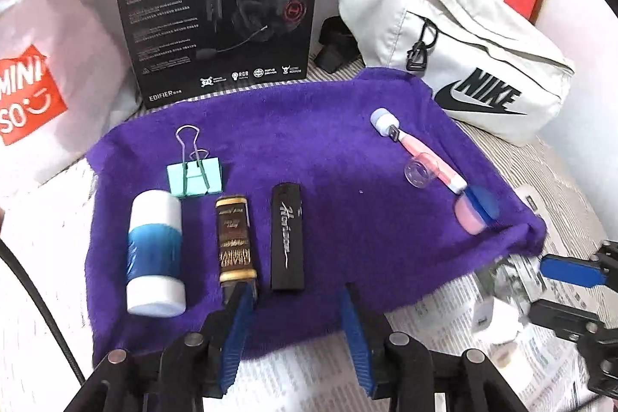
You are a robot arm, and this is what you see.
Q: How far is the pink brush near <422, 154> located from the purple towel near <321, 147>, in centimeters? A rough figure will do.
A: ~10 cm.
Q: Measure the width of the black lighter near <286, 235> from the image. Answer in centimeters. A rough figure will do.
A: ~2 cm.
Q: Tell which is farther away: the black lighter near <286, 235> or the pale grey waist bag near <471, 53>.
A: The pale grey waist bag.
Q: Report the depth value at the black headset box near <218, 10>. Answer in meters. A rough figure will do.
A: ~0.20 m.
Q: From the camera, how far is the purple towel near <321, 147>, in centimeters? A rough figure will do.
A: ~23 cm.
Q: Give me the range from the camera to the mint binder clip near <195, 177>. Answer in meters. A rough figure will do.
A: ~0.19 m.
